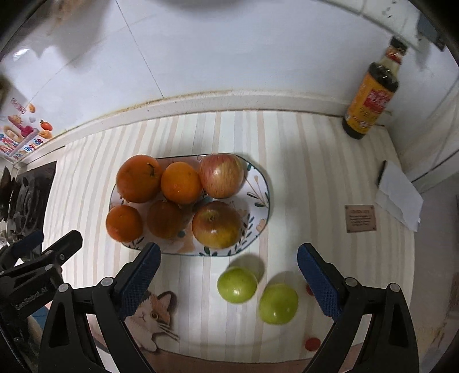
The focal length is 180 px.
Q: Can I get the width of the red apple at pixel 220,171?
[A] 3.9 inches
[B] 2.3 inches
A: [B] 2.3 inches
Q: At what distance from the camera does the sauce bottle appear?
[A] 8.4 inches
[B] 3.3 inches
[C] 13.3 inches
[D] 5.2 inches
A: [A] 8.4 inches
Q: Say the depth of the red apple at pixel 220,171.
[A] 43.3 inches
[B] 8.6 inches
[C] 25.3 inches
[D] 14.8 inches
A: [B] 8.6 inches
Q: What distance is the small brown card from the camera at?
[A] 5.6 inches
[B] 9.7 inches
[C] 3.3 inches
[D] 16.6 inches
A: [B] 9.7 inches
